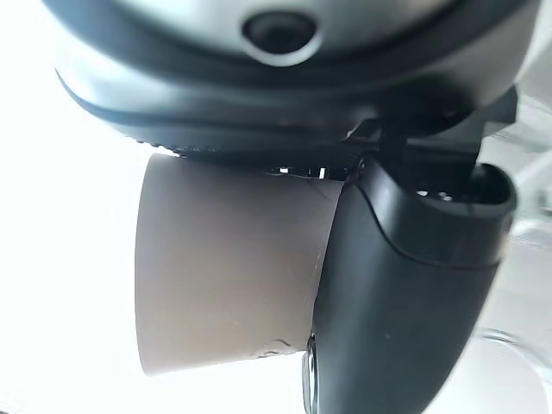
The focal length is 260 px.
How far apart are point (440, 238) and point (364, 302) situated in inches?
0.97

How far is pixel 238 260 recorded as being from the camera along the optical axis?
0.083 m

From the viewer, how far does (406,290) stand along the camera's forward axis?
63mm

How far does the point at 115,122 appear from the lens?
6.0cm

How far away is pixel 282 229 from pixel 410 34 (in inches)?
2.32

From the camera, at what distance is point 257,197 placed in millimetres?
87

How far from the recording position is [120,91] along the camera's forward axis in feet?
0.172

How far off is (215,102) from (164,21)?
0.050 ft

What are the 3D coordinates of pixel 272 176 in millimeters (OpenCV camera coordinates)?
(-6, -14, 89)

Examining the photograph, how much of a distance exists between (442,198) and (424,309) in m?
0.028

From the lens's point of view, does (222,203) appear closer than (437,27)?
No

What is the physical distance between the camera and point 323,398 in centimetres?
8.6

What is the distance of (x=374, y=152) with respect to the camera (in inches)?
2.47

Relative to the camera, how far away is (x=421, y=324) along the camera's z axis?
0.219 feet

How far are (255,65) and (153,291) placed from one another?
6.7 centimetres

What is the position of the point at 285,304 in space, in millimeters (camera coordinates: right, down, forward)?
(-1, 28, 85)

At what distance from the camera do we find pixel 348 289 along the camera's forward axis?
0.071 meters

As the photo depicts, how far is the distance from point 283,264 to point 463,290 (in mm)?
49

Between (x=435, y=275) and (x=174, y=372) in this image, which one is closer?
(x=435, y=275)

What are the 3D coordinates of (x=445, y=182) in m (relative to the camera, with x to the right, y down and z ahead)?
(0.036, -0.008, 0.060)

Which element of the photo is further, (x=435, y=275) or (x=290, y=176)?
(x=290, y=176)
